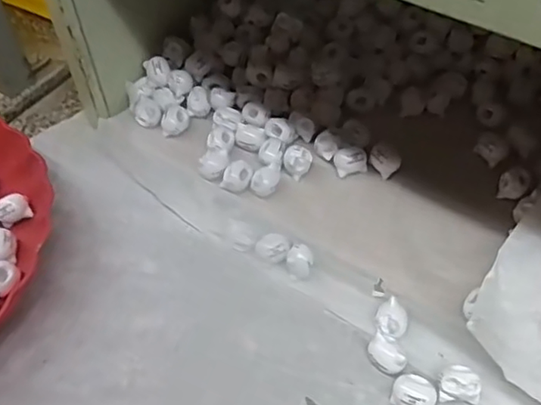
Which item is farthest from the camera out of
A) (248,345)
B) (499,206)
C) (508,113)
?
(508,113)

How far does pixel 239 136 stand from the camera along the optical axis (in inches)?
18.34

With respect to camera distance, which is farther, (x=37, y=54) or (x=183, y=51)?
(x=37, y=54)

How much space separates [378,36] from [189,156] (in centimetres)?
21.3

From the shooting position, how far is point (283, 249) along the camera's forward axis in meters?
0.413

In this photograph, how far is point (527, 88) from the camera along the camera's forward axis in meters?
0.498

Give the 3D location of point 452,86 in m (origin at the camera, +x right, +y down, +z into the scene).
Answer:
(0.160, -0.102, 0.504)

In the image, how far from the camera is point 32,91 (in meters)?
0.549

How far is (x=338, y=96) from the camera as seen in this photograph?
49.7cm

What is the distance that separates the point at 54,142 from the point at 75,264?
11.7 centimetres

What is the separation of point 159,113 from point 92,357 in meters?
0.205

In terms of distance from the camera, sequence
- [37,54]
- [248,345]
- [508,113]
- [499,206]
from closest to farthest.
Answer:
[248,345], [499,206], [508,113], [37,54]

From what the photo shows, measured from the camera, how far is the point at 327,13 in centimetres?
53.5

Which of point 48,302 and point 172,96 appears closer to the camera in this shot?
point 48,302

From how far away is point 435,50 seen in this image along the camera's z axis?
0.518 meters

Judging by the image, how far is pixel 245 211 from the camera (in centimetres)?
43.8

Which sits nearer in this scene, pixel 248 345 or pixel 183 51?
pixel 248 345

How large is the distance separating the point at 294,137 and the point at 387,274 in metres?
0.139

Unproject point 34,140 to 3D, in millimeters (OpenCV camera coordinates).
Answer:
(-195, -51, 474)

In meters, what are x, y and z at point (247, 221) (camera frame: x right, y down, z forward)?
(-0.017, 0.014, 0.434)

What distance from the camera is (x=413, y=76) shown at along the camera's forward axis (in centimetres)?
51.4

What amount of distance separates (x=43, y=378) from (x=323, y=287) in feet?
0.648

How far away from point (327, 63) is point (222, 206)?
158 mm
